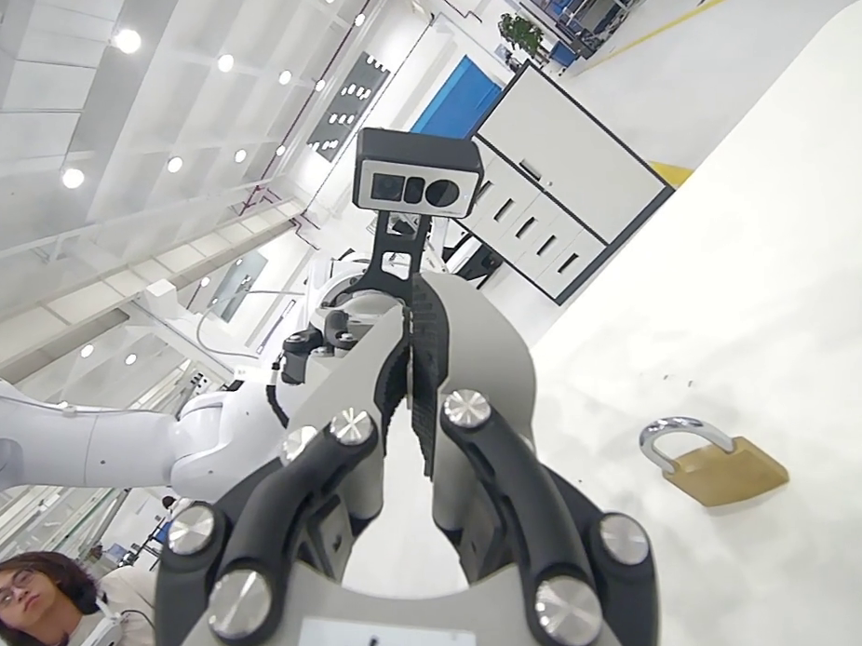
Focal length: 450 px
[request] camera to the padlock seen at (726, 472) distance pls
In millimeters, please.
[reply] 203 millimeters.
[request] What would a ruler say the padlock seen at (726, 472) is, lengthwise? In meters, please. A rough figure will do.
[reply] 0.06 meters.
